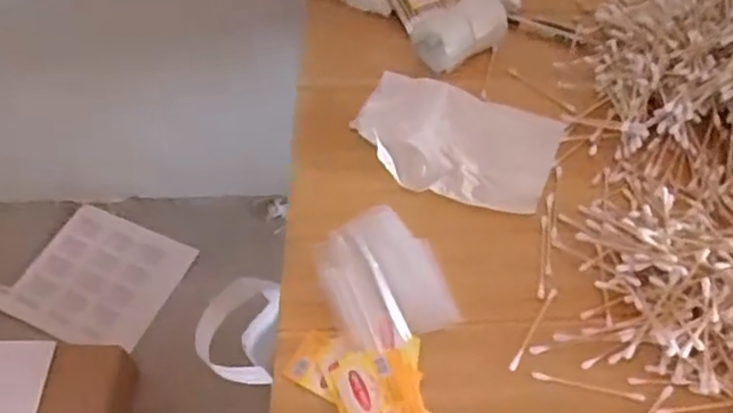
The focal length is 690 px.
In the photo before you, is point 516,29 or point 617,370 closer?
point 617,370

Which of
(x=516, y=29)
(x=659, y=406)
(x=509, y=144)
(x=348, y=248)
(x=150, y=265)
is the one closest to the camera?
(x=659, y=406)

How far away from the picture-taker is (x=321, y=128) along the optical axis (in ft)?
1.982

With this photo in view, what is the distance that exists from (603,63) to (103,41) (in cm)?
105.8

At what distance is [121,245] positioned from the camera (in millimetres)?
1334

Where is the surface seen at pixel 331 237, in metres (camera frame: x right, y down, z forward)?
(-0.027, 0.025, 0.543)

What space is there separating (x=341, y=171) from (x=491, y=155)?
0.128 metres

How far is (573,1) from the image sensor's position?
0.726 meters

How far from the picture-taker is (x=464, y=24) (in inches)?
24.77

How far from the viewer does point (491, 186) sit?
57.5cm

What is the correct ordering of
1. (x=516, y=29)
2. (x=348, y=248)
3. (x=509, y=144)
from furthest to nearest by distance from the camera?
(x=516, y=29), (x=509, y=144), (x=348, y=248)

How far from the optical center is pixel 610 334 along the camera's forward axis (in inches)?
19.56

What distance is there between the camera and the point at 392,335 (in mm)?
498

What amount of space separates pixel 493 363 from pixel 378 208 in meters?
0.153

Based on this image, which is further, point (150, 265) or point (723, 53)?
point (150, 265)

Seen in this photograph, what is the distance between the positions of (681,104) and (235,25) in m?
1.011

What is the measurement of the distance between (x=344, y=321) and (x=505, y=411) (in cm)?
12.8

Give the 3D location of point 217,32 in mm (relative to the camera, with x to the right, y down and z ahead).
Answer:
(-298, -348, 1389)

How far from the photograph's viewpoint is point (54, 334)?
126.3 cm

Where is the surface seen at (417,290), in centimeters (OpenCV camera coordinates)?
(3.8, 6.3, 51.9)

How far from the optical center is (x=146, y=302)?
4.092 ft

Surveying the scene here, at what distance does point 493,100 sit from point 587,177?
0.117 meters

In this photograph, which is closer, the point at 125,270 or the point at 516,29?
the point at 516,29
